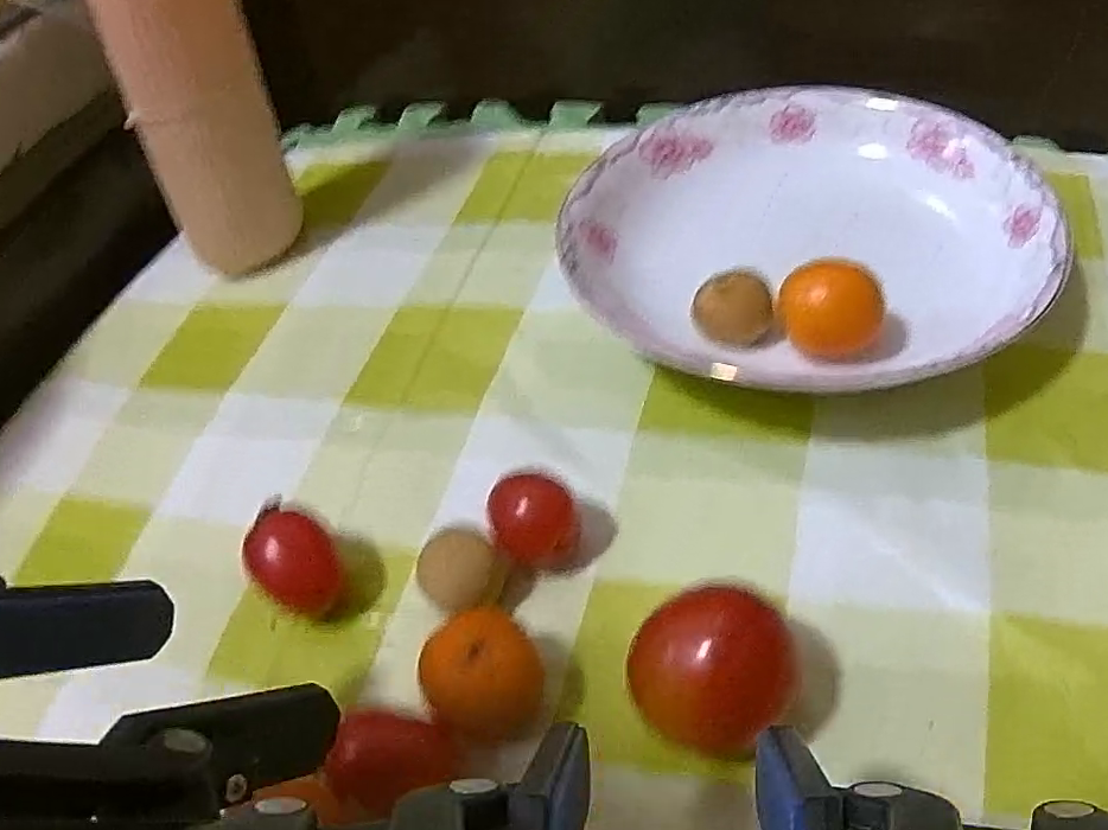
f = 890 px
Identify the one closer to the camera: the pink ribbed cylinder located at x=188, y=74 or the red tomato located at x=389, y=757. red tomato
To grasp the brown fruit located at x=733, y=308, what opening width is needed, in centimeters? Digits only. 2.7
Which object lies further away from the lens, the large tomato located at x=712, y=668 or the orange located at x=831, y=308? orange
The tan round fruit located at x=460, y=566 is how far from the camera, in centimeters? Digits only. 23.7
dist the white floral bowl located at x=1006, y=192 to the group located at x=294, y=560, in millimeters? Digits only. 283
